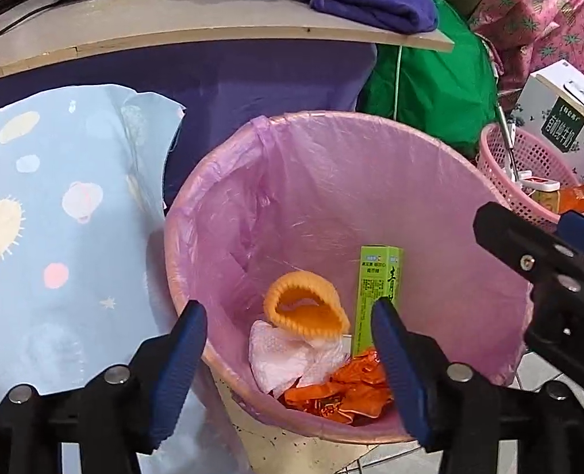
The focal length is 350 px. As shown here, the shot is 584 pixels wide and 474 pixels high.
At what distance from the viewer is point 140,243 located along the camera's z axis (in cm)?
22.8

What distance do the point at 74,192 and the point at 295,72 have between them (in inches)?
15.75

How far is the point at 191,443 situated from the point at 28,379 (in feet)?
0.34

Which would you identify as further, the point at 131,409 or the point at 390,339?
the point at 390,339

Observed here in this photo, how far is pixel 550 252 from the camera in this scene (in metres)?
0.09

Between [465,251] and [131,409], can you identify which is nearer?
[131,409]

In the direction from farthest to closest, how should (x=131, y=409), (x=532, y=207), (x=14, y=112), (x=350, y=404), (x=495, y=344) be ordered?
(x=532, y=207)
(x=14, y=112)
(x=350, y=404)
(x=495, y=344)
(x=131, y=409)

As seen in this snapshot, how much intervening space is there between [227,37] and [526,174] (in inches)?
25.52

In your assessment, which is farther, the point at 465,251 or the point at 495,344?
the point at 465,251

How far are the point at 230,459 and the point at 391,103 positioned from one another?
613mm

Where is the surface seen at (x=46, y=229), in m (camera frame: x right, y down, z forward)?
(-0.178, -0.002, 0.211)

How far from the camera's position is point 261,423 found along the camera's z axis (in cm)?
36.3

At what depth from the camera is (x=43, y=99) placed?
0.29 metres

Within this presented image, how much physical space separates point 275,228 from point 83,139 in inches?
7.73

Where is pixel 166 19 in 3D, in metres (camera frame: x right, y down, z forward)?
(-0.156, -0.267, 0.357)

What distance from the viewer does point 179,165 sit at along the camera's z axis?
587mm

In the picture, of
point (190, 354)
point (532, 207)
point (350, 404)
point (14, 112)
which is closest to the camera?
point (190, 354)

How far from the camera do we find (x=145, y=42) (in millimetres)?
335

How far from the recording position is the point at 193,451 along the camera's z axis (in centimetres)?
15.6

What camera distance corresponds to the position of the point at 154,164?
0.38 metres

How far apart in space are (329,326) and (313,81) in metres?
0.41

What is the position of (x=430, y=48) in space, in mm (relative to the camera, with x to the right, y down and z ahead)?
(192, -254, 406)

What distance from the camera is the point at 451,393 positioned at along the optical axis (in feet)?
0.23
